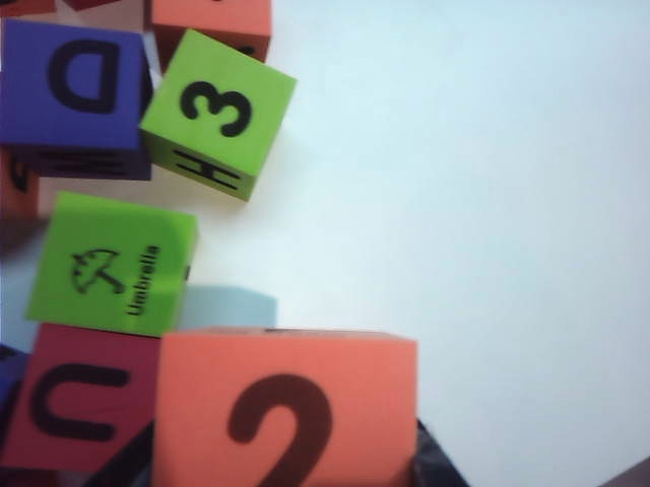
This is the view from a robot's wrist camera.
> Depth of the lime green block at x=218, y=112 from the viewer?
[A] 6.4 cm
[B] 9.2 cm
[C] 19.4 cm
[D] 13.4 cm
[C]
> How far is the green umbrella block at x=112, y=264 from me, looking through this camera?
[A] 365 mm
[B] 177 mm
[B]
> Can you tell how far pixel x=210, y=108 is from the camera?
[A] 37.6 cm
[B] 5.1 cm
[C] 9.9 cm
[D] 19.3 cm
[D]
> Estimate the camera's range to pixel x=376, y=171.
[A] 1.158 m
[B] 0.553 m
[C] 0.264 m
[C]
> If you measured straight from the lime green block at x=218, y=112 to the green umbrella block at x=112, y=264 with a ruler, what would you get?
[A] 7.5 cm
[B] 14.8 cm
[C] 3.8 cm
[A]
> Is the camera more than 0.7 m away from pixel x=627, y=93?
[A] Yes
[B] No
[B]
